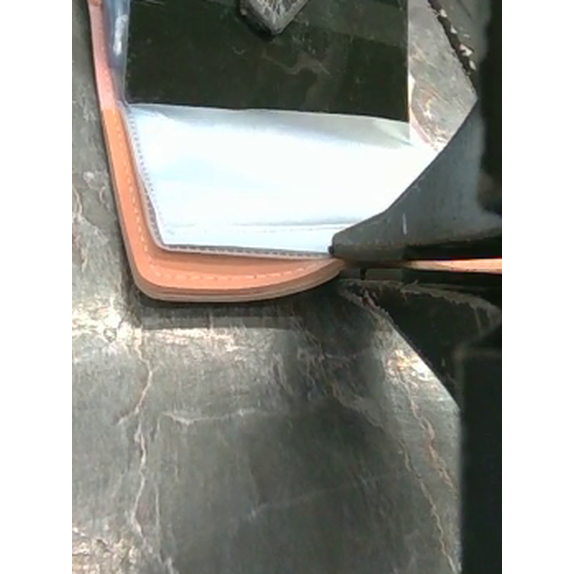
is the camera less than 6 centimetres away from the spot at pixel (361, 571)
nope

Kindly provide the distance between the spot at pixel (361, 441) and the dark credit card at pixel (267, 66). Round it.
About 11 centimetres.

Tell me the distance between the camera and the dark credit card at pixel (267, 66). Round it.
Approximately 18 centimetres.

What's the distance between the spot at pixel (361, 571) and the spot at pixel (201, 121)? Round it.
It's about 11 centimetres.

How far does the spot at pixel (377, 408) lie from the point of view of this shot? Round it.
The camera is 13 centimetres from the spot at pixel (377, 408).

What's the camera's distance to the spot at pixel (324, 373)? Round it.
The spot at pixel (324, 373) sits about 13 centimetres away.

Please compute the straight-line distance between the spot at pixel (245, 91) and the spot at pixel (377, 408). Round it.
9 centimetres or so.

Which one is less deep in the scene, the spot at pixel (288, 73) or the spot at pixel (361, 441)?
The spot at pixel (361, 441), it seems.

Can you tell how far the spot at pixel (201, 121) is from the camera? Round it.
It's about 16 centimetres away.

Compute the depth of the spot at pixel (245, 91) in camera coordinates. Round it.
It's 17 centimetres away.

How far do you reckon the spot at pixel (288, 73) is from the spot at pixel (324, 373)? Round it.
It's about 9 centimetres.

